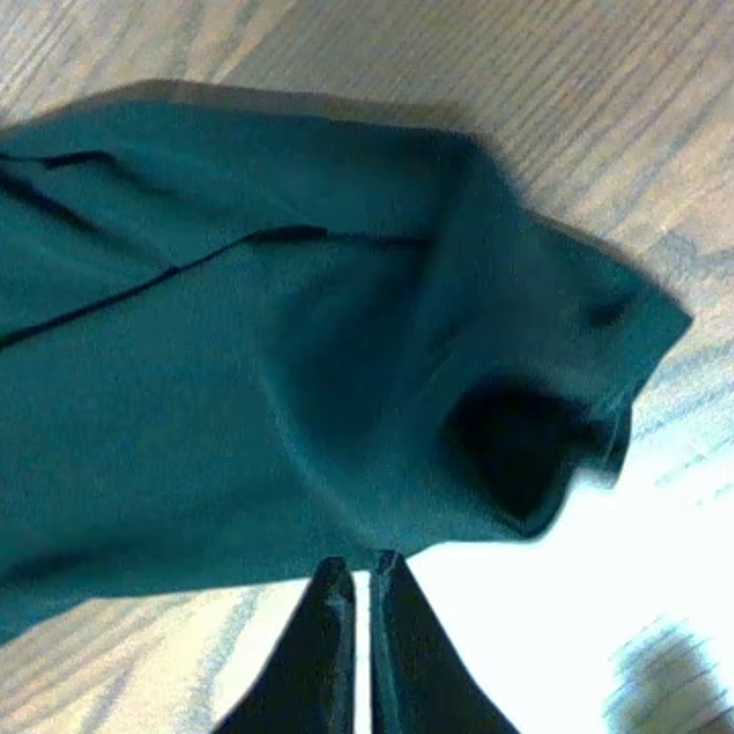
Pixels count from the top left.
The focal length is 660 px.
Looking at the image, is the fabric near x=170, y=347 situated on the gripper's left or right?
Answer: Easy: left.
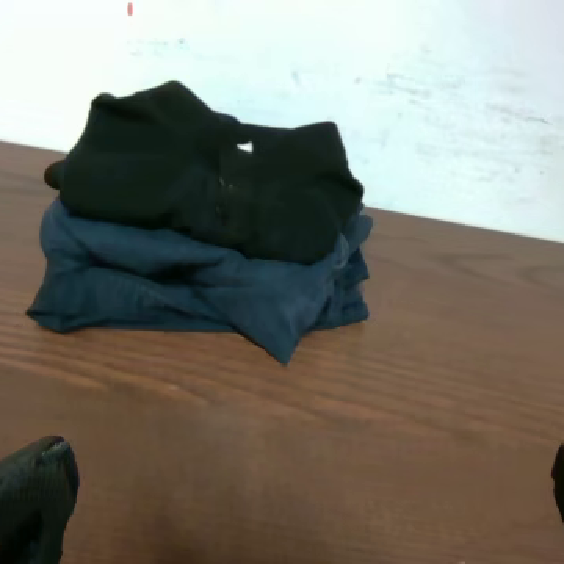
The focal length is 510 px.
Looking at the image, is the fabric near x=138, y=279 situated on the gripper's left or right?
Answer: Easy: left.
